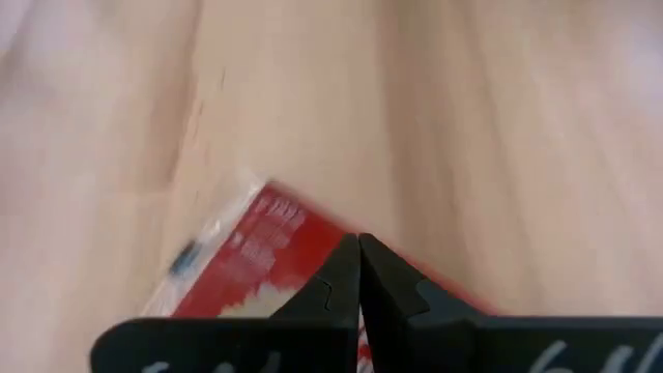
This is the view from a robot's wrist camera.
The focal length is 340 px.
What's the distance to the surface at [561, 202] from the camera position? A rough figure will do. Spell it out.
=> one hundred forty-seven millimetres
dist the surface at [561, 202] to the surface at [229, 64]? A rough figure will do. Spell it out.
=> one hundred ninety-one millimetres
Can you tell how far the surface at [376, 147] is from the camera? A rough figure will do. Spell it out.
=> one hundred sixty-eight millimetres
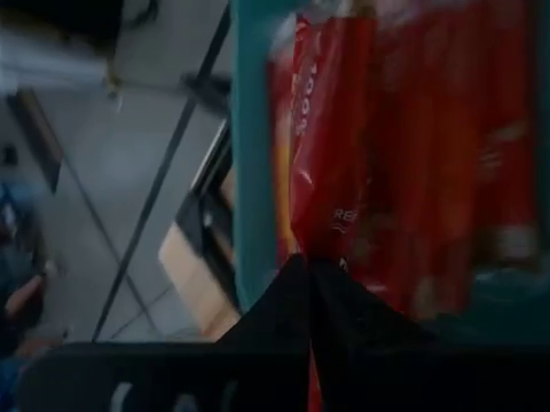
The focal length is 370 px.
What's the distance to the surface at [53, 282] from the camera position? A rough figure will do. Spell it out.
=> three thousand six hundred four millimetres
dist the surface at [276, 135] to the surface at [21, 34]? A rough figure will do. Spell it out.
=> two thousand one hundred nine millimetres
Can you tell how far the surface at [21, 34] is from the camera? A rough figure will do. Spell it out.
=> one thousand seven hundred sixty-five millimetres
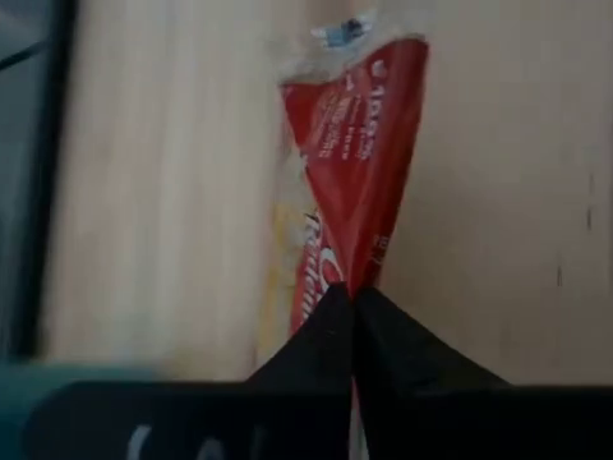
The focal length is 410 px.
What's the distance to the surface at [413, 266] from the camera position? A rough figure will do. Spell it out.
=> one hundred eighty-six millimetres
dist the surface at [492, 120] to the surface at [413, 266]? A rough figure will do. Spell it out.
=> seventy-two millimetres
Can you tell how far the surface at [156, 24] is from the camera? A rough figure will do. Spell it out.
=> three hundred twenty-two millimetres
